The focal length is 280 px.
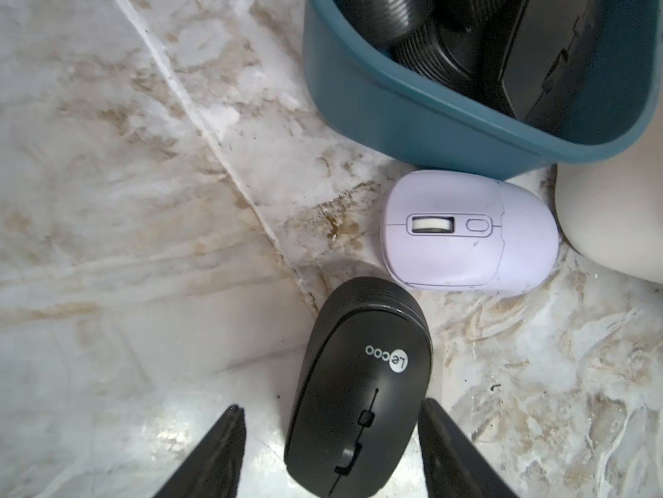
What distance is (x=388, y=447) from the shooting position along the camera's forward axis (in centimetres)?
12.1

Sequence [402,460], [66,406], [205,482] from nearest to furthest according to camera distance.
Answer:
[205,482], [66,406], [402,460]

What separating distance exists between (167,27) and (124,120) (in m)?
0.05

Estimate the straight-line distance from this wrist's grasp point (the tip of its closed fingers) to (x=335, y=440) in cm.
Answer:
3.4

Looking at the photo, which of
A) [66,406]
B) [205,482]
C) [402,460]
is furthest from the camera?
[402,460]

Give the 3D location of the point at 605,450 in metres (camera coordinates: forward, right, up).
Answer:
(0.178, 0.177, -0.122)

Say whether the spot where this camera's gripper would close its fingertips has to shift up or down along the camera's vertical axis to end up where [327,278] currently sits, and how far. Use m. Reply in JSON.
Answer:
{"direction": "up", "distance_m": 0.039}

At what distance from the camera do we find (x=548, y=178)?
19.0cm

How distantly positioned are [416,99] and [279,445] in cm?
15.4

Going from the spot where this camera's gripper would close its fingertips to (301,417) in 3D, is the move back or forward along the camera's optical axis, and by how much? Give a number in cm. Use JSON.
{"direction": "forward", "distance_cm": 2.5}

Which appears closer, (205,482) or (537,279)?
(205,482)

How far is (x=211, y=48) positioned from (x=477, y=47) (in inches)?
5.47

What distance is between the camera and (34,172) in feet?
0.41

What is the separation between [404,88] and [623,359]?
0.758ft

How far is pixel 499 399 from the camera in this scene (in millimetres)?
165

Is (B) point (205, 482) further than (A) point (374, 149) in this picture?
No

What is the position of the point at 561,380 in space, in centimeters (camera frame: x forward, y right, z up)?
(17.7, 14.6, -7.8)

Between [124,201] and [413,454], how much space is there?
7.54 inches

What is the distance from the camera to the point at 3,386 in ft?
0.37

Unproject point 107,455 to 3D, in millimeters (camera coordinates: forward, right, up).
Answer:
(118, -99, -85)

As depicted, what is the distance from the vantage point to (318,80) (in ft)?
0.43

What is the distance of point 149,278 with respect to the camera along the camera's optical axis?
0.13 m

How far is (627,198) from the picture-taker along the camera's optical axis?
0.464 ft

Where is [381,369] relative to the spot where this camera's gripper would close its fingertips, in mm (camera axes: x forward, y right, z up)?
(25, 23, 5)

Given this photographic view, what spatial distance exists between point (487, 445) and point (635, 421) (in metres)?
0.12

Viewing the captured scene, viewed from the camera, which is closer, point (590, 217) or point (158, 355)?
point (158, 355)

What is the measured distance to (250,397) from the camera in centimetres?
13.4
